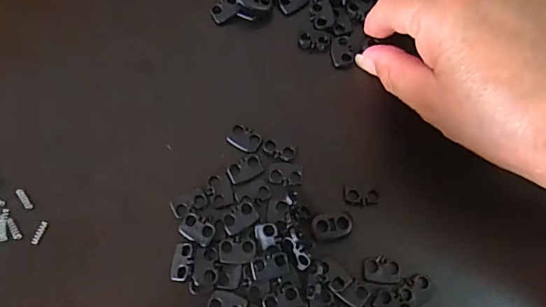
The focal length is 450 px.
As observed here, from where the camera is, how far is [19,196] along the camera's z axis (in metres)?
0.223

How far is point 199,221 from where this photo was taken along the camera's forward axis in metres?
0.218

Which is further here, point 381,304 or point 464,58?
point 381,304

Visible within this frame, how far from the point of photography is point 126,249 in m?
0.228

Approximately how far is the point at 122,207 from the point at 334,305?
119 mm

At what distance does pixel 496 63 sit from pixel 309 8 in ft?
0.413

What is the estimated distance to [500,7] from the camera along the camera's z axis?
169 millimetres

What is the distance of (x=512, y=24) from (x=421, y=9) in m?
0.035

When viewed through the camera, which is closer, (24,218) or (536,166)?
(536,166)

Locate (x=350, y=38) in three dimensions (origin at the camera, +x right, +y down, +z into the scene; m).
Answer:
(0.044, -0.066, 0.255)

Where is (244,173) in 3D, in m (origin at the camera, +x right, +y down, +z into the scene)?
(-0.015, 0.010, 0.229)

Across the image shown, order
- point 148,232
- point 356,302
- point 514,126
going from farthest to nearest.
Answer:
point 148,232
point 356,302
point 514,126

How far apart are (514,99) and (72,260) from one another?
20.7 cm

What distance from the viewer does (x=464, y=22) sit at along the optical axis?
0.558ft

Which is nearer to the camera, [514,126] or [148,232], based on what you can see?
[514,126]

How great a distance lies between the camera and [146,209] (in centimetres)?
24.2

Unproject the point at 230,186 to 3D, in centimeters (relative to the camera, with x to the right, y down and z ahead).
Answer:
(-2.2, 1.7, 22.7)

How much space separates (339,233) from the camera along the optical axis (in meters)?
0.219

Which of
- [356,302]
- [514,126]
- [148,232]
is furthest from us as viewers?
[148,232]

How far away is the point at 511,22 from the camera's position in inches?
6.59

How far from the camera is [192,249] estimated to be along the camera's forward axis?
0.212 metres

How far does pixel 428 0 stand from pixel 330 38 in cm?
7.9

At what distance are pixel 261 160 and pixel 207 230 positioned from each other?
4.6 centimetres
